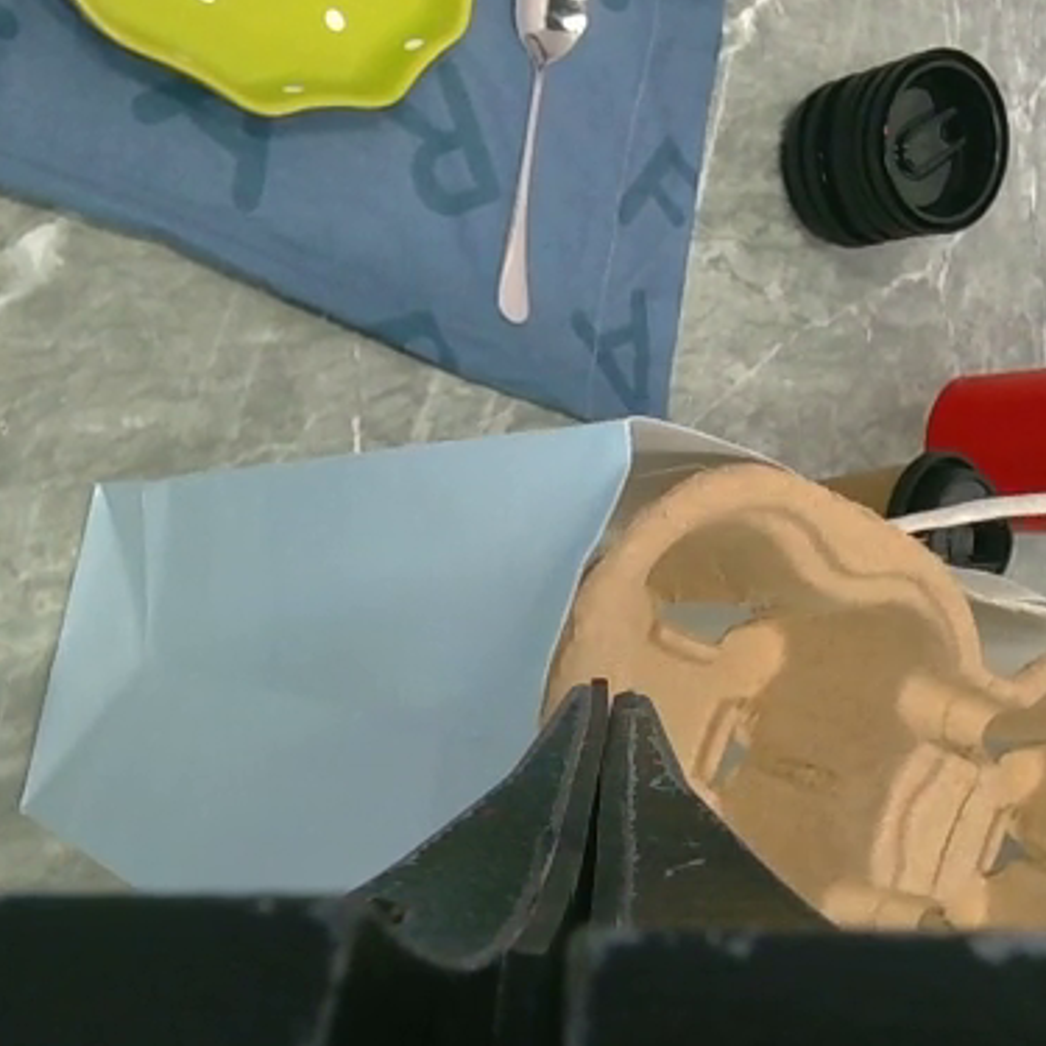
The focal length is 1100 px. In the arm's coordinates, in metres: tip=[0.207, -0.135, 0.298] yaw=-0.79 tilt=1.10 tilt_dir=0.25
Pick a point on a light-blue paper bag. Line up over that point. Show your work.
Light-blue paper bag: at (305, 656)
Spot straight below the gripper: (27, 628)
Offset right in the picture ≈ 0.014 m
Offset up in the picture ≈ 0.000 m
Picture right, in the arm's axes = (cos(yaw), sin(yaw)) = (cos(-0.79), sin(-0.79)) = (0.704, -0.710)
Picture up, in the arm's axes = (-sin(yaw), cos(yaw)) = (0.710, 0.704)
Move = offset right · picture right + offset up · picture up = 0.014 · (0.704, -0.710) + 0.000 · (0.710, 0.704) = (0.010, -0.010) m
Target = tip + move = (0.207, -0.135) + (0.010, -0.010) = (0.217, -0.145) m
Length of the move = √(0.010² + (-0.010)²) = 0.014 m
Lined up already (within 0.02 m)? 0.014 < 0.02, so yes
